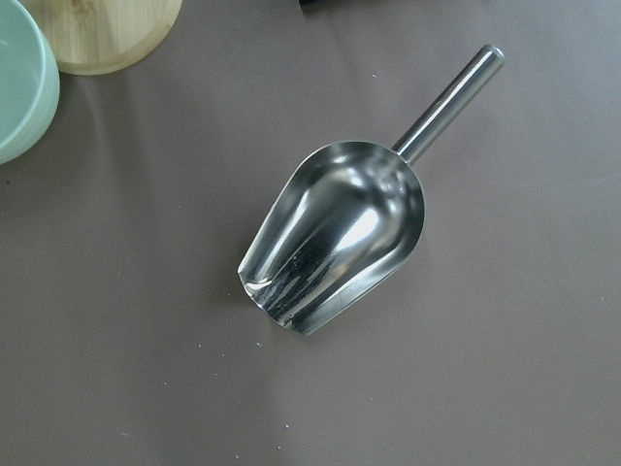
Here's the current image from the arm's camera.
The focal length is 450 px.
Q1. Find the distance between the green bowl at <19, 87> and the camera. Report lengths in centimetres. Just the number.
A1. 35.1

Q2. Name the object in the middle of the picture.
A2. It is a shiny metal scoop with a straight handle.

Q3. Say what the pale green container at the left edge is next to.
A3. The pale green container is next to a round, light wooden object.

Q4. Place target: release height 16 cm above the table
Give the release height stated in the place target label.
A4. The release height is 16 cm.

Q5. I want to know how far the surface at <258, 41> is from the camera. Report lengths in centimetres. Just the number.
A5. 35.6

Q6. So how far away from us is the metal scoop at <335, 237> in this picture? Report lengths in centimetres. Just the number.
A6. 31.4

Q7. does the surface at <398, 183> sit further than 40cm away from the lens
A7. No

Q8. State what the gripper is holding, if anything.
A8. Nothing visible

